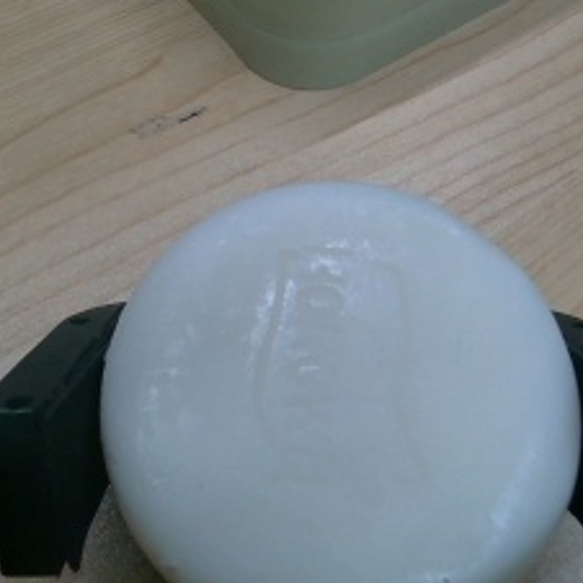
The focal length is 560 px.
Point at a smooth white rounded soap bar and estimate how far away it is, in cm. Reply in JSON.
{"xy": [341, 408], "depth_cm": 6.7}
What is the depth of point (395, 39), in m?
0.139
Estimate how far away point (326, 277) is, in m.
0.072
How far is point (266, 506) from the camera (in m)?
0.064
